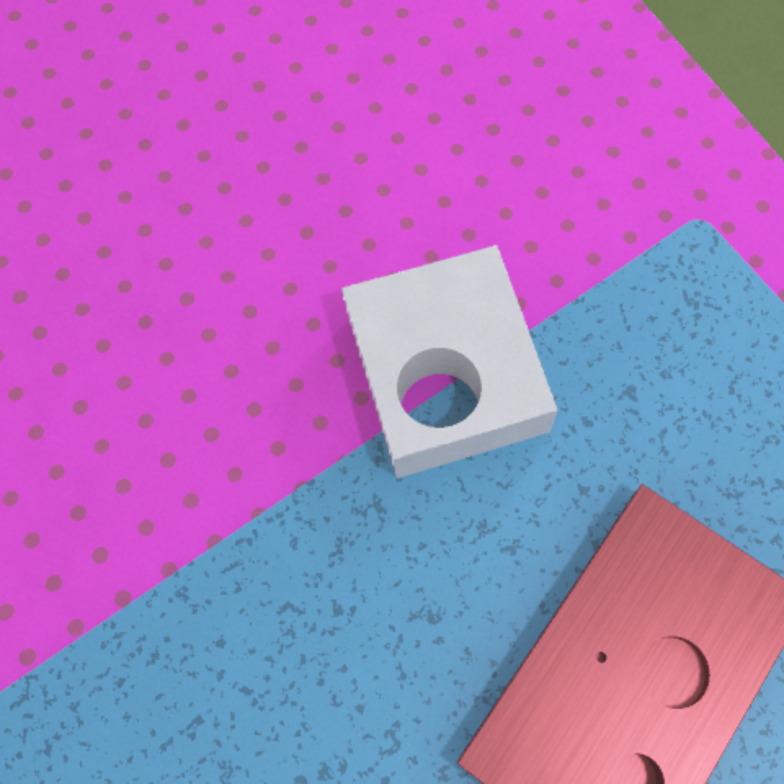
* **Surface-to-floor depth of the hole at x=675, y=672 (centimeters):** 0.8 centimeters
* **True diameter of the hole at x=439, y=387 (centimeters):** 3.7 centimeters
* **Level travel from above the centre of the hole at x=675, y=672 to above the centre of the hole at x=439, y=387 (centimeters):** 15.2 centimeters
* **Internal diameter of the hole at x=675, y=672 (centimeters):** 2.8 centimeters
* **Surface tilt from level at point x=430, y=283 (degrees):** 0°
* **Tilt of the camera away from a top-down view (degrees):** 20°
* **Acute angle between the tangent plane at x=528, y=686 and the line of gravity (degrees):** 90°
